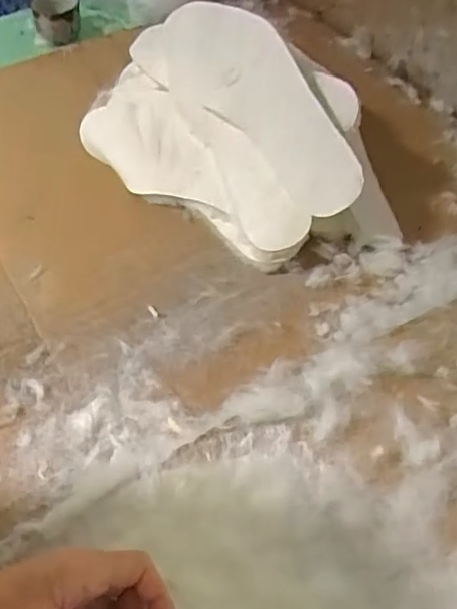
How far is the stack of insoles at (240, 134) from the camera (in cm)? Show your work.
Endpoints: (140, 33), (338, 215)
Real span ≈ 27.7 cm
Span in pixels = sqrt((338 - 140)^2 + (215 - 33)^2) = 269 px
Focal length ≈ 590 px
Depth = focal length * real span / span in pixels = 590 * 27.7 / 269 = 60.8 cm
